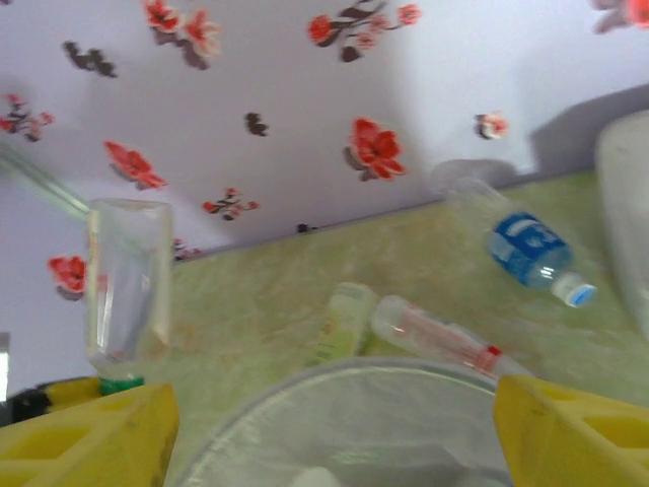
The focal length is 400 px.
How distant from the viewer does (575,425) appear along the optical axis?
66mm

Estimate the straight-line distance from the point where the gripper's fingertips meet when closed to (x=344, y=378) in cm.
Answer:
11.7

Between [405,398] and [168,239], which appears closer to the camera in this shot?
[405,398]

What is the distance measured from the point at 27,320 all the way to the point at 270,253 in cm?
45.1

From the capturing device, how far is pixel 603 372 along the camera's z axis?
37.6 cm

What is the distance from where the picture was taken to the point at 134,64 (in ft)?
1.703

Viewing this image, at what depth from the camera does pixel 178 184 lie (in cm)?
70.3

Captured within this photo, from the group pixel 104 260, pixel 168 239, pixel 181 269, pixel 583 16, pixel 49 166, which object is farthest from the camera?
pixel 181 269

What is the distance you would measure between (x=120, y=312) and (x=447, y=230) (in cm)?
42.7

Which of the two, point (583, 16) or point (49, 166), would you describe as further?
point (49, 166)

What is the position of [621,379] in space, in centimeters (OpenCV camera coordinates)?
(27.6, 12.7, 36.6)

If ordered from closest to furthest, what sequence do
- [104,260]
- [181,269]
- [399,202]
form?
1. [104,260]
2. [399,202]
3. [181,269]

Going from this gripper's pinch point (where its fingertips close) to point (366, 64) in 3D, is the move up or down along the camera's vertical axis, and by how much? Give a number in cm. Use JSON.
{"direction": "up", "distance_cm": 25.0}

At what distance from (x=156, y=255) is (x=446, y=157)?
0.405 m

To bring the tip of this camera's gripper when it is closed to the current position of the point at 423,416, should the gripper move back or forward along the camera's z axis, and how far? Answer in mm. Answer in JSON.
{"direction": "forward", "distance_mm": 120}

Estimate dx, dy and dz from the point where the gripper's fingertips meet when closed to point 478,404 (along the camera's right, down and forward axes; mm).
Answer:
(65, 34, 80)

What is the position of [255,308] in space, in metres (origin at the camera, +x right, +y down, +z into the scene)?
(-0.124, 0.111, 0.678)

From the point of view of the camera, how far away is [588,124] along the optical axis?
0.477 metres

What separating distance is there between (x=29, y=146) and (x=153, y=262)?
0.553 m

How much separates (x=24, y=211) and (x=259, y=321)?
490mm

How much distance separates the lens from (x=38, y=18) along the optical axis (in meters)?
0.489

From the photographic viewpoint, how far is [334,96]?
0.510 m

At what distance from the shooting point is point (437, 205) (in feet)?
1.969

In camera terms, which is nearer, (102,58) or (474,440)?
(474,440)

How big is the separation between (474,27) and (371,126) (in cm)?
17.0

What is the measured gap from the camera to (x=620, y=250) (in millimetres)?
358

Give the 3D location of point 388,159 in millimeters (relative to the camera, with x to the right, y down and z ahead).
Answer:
(90, -123, 577)
